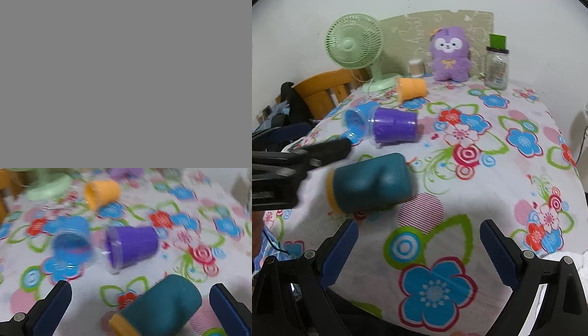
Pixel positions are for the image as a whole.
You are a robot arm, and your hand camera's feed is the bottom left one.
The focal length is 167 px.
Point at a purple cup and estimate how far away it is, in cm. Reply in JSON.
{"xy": [131, 247], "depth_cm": 24.0}
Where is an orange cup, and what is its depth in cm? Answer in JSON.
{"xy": [101, 193], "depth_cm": 35.9}
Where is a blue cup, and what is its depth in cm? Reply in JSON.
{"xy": [73, 244], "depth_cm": 29.7}
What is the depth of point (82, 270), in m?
0.27
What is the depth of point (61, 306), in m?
0.09
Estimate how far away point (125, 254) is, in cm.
23.3
